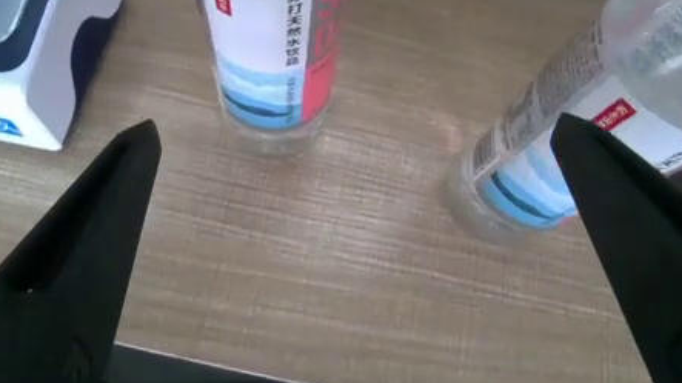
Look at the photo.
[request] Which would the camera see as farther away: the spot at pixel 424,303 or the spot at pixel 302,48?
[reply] The spot at pixel 424,303.
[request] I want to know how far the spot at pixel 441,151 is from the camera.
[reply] About 29.6 cm.
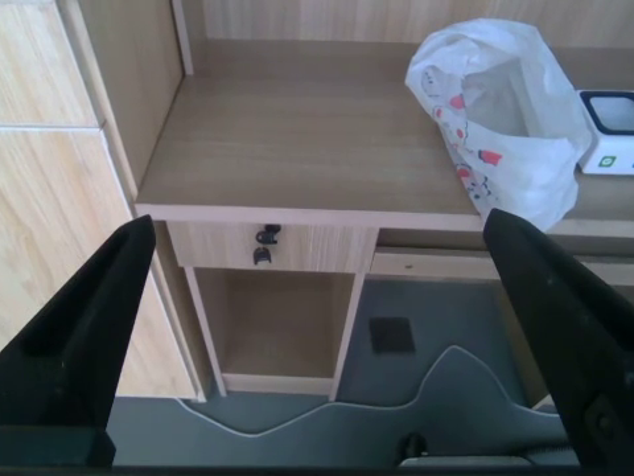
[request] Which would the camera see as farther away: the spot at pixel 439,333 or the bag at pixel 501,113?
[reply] The spot at pixel 439,333.
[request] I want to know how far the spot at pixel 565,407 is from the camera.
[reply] About 9.8 cm.
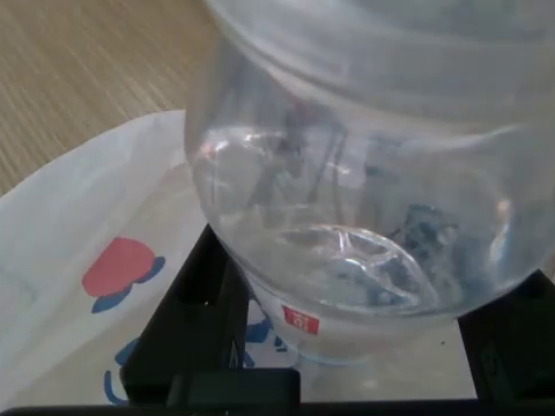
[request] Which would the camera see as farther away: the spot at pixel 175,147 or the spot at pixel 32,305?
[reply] The spot at pixel 175,147.
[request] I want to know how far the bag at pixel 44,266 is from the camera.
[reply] About 18.7 cm.
